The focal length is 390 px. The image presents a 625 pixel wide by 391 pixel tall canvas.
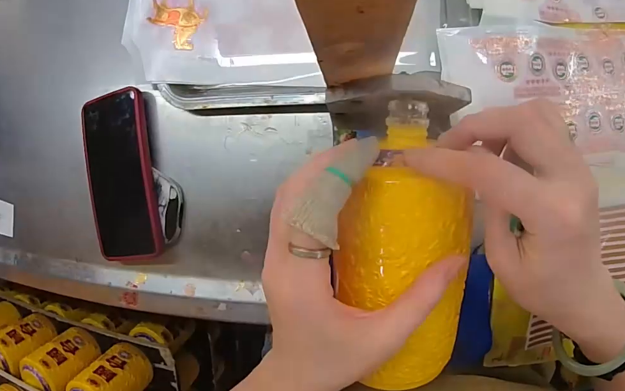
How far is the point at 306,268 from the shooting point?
19.0 centimetres

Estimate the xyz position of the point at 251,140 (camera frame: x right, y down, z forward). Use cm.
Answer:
(-5.6, -5.0, 35.4)

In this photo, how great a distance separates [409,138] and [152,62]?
0.852 ft

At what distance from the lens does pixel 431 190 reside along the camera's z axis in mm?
200

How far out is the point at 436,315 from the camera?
226mm

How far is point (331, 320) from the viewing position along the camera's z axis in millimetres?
198

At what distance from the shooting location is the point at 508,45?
0.30 metres

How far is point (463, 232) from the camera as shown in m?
0.22

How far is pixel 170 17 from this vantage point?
0.33 metres

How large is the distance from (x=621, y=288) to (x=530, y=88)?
193 mm

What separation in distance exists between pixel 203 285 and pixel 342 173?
24.0 centimetres

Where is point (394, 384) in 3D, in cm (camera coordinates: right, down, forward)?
(5.4, 12.8, 23.8)

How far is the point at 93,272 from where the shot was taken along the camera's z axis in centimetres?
39.3

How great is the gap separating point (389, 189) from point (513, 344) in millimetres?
259

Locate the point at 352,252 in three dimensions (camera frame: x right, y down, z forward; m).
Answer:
(0.023, 0.033, 0.225)

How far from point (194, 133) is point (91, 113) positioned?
119 millimetres

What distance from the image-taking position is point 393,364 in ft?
0.76
